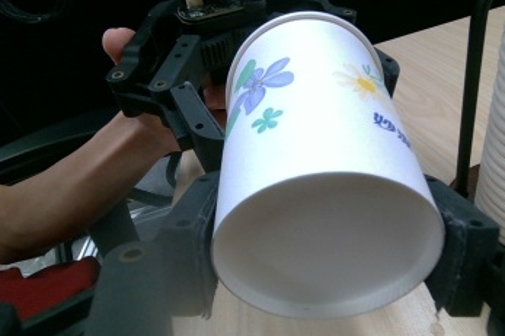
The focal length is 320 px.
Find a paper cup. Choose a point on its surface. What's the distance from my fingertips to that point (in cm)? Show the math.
Where the fingertips would meet: pixel (311, 192), depth ≈ 11.2 cm
Paper cup: pixel (328, 243), depth ≈ 6.4 cm
Forward = object depth − fingertip depth = 6.4 − 11.2 = -4.8 cm
Right of the fingertips ≈ 0.0 cm
Down from the fingertips ≈ 0.8 cm
Straight-line distance = √(forward² + right² + down²) = √((-4.8)² + 0.0² + 0.8²) = 4.9 cm
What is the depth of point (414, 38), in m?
0.454
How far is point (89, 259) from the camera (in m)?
0.321
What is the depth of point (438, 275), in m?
0.074
